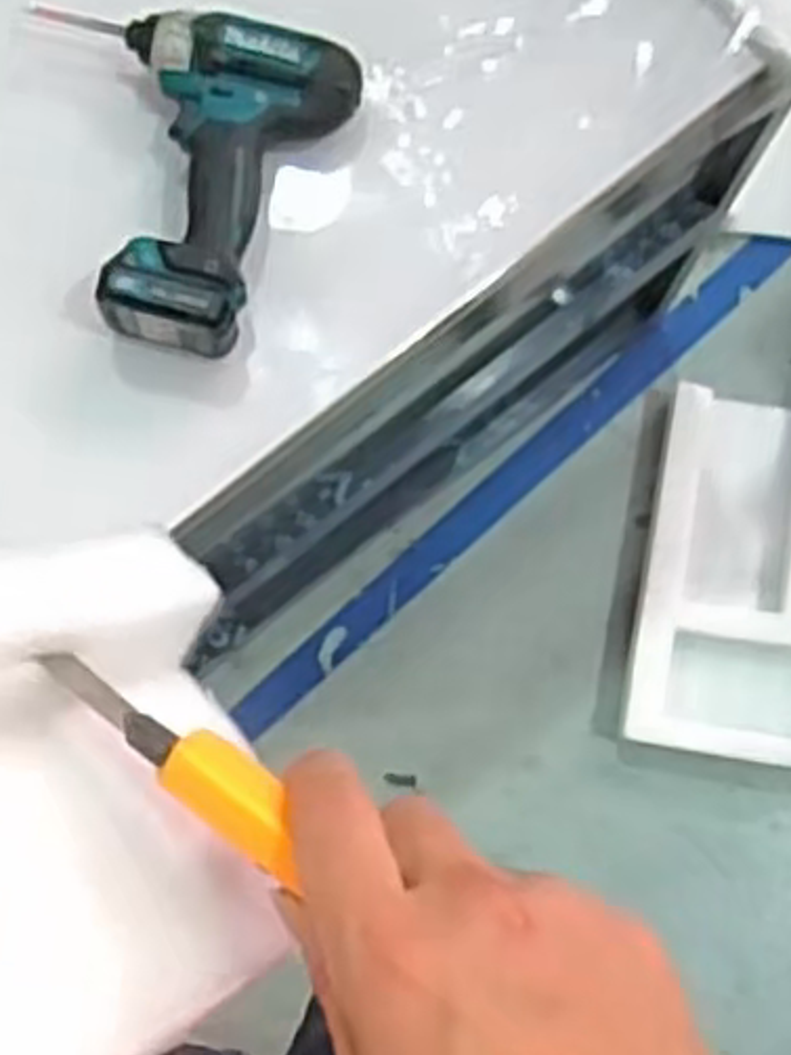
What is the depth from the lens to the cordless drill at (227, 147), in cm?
83.3
